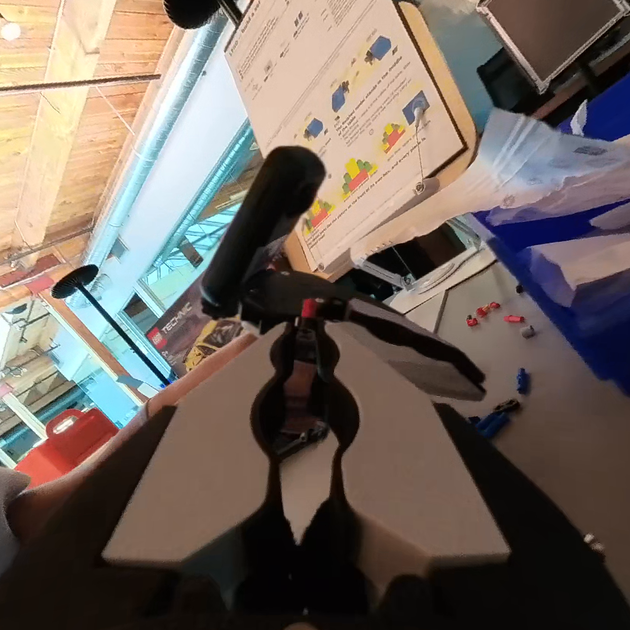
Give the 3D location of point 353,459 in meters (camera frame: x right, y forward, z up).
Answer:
(0.007, 0.078, -0.029)

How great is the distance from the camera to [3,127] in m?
3.801

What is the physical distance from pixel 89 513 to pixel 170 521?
0.015 metres

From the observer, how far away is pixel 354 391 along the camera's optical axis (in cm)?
9.9

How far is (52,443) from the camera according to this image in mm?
1467

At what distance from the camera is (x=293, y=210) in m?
0.248

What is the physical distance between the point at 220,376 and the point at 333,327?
1.57 inches

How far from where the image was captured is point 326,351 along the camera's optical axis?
0.413 feet

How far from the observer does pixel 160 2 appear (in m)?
4.030

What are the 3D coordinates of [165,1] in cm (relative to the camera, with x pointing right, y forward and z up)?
(-54.8, 165.1, 111.8)

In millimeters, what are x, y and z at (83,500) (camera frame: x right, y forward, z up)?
(-42, 68, -34)

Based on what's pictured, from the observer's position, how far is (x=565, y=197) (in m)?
0.255

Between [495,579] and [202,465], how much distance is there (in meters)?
0.054

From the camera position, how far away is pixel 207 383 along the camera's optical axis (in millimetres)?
101

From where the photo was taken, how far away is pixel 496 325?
1.208 feet
